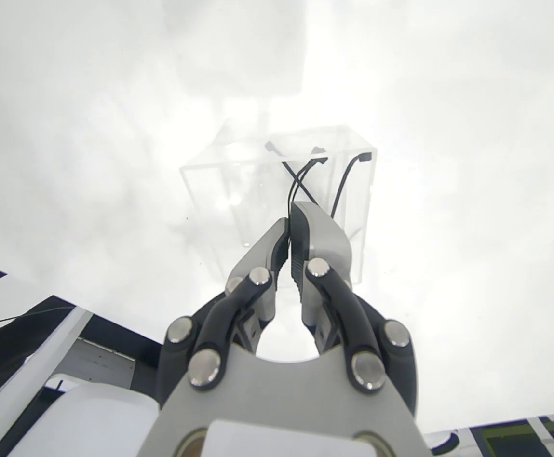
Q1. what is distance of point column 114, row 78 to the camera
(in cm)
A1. 11.9 centimeters.

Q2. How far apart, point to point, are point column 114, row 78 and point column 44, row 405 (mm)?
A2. 406 millimeters.

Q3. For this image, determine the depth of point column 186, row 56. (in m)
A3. 0.110 meters.

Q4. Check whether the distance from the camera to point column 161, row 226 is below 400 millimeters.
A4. Yep.

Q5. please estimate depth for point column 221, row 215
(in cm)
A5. 16.9 centimeters.

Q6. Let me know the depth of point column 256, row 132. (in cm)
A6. 13.0 centimeters.

